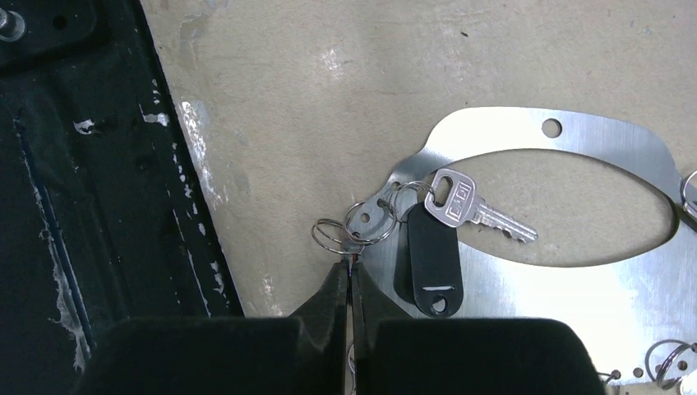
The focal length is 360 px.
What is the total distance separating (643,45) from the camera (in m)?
0.16

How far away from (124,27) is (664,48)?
9.63 inches

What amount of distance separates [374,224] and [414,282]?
30mm

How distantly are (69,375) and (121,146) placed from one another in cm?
9.9

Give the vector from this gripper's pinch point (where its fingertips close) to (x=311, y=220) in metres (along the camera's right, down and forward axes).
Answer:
(-0.018, -0.018, 0.010)

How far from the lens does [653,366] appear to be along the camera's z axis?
15.3 centimetres

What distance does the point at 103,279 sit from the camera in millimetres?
152

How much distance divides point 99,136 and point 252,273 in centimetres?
9.1

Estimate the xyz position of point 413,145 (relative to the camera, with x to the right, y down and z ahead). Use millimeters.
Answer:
(26, -25, 159)

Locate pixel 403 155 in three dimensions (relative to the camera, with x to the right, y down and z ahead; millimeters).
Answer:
(21, -21, 159)

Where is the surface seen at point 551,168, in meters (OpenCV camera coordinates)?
(0.088, -0.015, 0.159)

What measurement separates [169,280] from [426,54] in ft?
0.50

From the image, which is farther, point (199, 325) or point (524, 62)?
point (524, 62)

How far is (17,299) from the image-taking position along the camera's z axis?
0.490 feet

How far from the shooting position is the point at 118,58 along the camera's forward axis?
0.16m

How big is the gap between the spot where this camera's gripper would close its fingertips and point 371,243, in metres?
0.01

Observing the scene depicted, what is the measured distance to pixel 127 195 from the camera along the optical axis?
6.11 inches

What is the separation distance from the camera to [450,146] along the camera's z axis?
6.26 inches

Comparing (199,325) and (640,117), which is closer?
(199,325)

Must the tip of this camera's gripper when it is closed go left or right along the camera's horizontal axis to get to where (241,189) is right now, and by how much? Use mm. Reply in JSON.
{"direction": "left", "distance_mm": 49}

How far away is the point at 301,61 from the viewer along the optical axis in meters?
0.16

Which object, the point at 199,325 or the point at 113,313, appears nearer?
the point at 199,325

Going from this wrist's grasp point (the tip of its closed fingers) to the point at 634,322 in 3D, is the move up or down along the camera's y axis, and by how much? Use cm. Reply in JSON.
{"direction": "down", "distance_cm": 2.7}

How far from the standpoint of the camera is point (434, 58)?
0.16 metres
